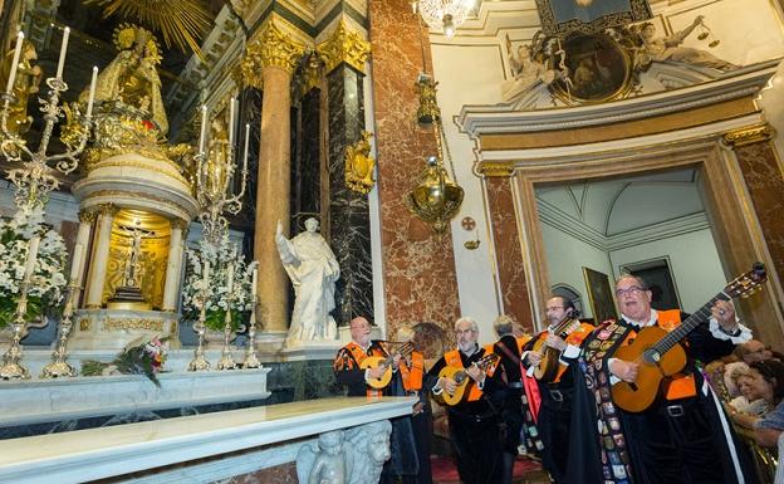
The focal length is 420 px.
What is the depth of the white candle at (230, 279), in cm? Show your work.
Opposite edges: (231, 262), (230, 296)
Physical size ~ 32.1 cm
Size in pixels = sqrt((231 - 230)**2 + (296 - 262)**2) = 34 px
Distance from the camera = focal length * physical size / size in pixels = 420 * 32.1 / 34 = 396.5 cm
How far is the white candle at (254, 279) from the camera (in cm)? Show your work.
Opposite edges: (256, 261), (253, 301)
Physical size ~ 39.3 cm
Size in pixels = sqrt((256 - 253)**2 + (301 - 261)**2) = 40 px
Distance from the camera = focal length * physical size / size in pixels = 420 * 39.3 / 40 = 412.6 cm
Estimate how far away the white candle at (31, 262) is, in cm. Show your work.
Opposite edges: (37, 235), (27, 283)
Physical size ~ 32.4 cm
Size in pixels = sqrt((37 - 27)**2 + (283 - 235)**2) = 49 px
Distance from the camera = focal length * physical size / size in pixels = 420 * 32.4 / 49 = 277.7 cm
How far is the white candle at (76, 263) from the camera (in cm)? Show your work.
Opposite edges: (78, 242), (73, 284)
Physical size ~ 37.6 cm
Size in pixels = sqrt((78 - 73)**2 + (284 - 242)**2) = 42 px
Distance from the camera = focal length * physical size / size in pixels = 420 * 37.6 / 42 = 376.0 cm
